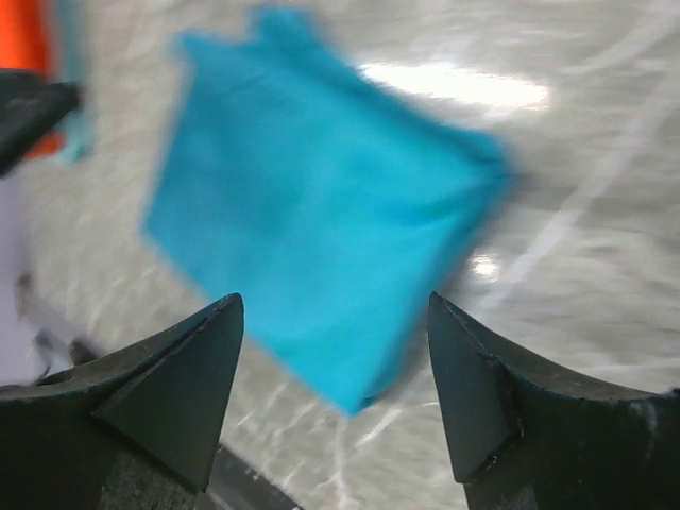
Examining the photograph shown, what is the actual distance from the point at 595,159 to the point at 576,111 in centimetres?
2.5

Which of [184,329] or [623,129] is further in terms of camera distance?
[623,129]

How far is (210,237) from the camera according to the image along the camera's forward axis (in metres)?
0.311

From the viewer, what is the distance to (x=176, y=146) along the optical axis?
0.314 m

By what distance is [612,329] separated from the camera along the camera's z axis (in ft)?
0.677

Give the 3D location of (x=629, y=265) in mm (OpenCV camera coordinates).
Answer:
(134, 6, 197)

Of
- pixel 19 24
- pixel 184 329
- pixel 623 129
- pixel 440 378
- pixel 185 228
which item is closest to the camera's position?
pixel 184 329

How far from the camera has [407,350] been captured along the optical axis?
27.9 cm

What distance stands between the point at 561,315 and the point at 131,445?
0.209m

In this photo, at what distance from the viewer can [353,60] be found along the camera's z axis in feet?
0.834

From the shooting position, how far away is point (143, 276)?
0.450 meters

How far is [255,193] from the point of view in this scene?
27.4 centimetres

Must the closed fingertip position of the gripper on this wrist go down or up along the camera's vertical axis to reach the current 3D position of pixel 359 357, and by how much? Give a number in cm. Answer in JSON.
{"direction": "down", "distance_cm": 4.3}

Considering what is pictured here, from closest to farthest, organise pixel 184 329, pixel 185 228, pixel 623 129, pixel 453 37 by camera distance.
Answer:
pixel 184 329
pixel 623 129
pixel 453 37
pixel 185 228

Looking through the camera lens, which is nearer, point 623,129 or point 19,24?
point 623,129

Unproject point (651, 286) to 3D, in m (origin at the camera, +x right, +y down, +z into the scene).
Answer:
(0.142, 0.016, 0.194)

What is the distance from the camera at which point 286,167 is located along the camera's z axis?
0.825ft

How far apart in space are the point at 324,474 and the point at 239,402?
10.7cm

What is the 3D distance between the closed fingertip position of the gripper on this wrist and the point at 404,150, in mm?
91

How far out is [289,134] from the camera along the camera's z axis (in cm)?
24.6

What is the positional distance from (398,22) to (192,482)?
9.36 inches

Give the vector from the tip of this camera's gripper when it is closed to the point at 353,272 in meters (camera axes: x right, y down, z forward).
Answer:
(0.008, -0.008, 0.084)

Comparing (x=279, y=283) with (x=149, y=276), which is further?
(x=149, y=276)

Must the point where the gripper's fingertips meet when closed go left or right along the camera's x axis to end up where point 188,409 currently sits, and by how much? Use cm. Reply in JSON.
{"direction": "left", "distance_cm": 3.3}

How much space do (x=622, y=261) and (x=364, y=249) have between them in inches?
4.94

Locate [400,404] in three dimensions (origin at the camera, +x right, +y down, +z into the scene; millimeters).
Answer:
(36, 106, 292)

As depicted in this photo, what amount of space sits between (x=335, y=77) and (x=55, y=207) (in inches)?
18.72
